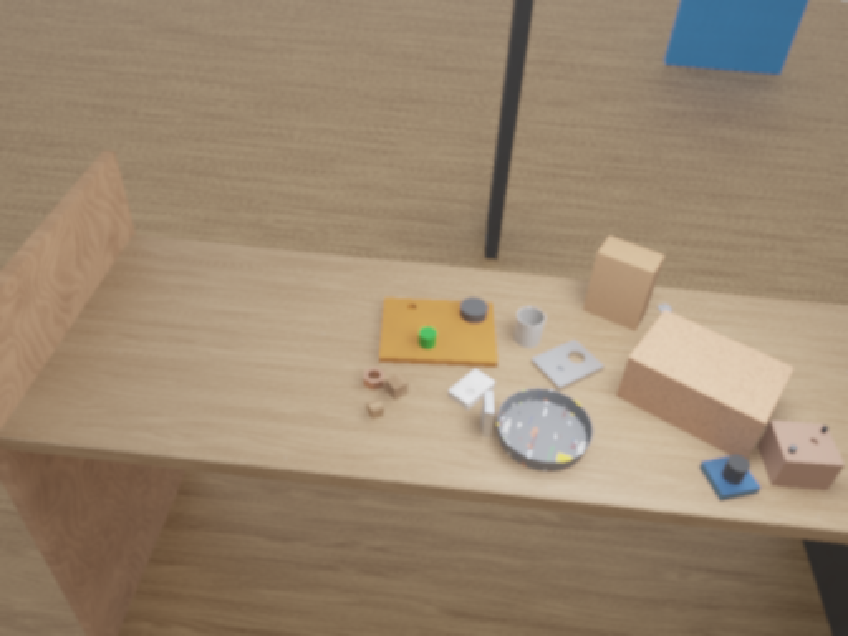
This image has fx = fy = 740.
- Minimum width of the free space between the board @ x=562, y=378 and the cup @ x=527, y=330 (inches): 1.1
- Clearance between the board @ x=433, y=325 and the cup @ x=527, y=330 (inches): 1.3
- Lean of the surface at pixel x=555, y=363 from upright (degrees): 89
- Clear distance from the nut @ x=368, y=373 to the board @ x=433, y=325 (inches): 1.0
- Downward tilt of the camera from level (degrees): 42
